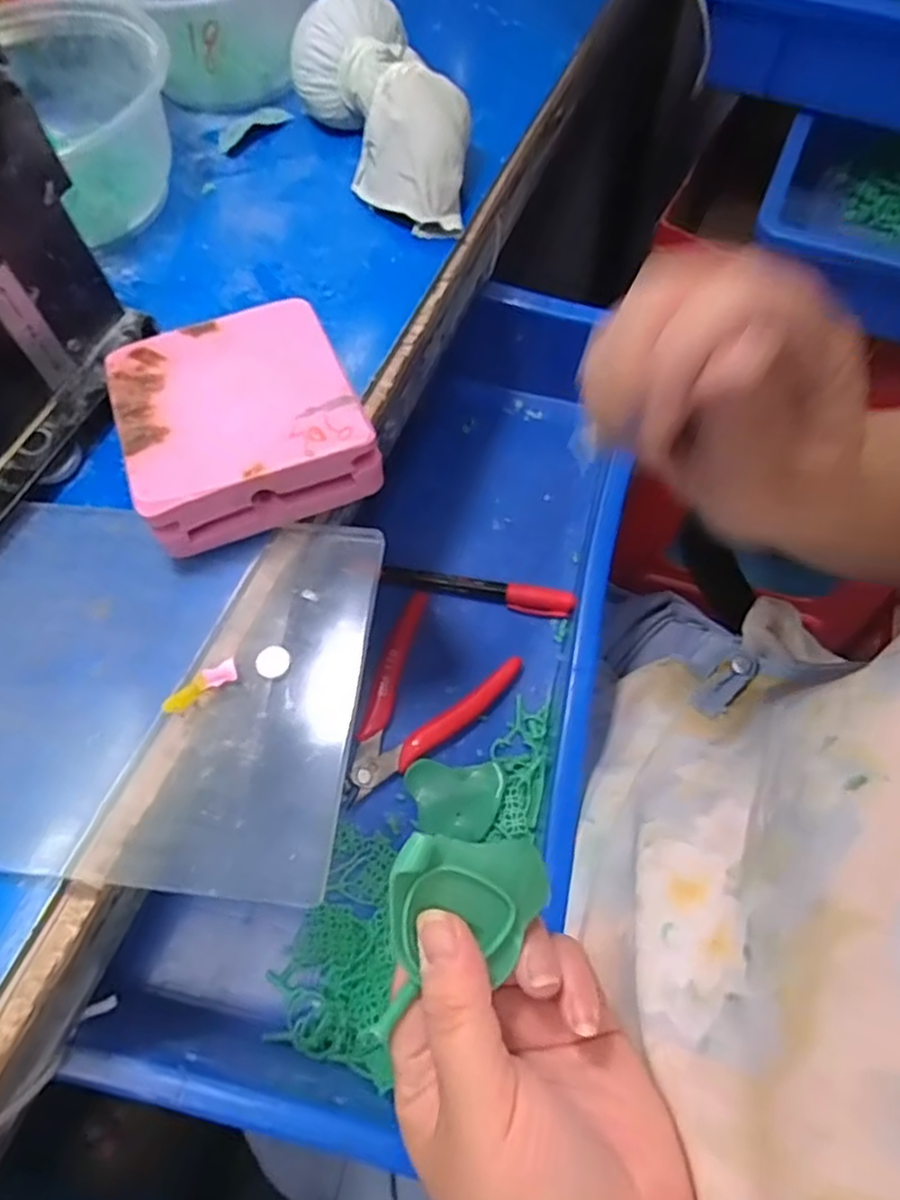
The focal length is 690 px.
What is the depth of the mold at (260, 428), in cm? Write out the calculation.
Endpoints: (126, 481), (360, 403)
Actual size ≈ 9.8 cm
Apparent size = √((360 - 126)² + (481 - 403)²) = 247 px
Depth = focal length × actual size / apparent size = 690 × 9.8 / 247 = 27.4 cm
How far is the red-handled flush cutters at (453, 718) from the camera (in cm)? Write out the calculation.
Endpoints: (348, 802), (520, 658)
Actual size ≈ 12.7 cm
Apparent size = √((520 - 348)² + (802 - 658)²) = 224 px
Depth = focal length × actual size / apparent size = 690 × 12.7 / 224 = 39.1 cm
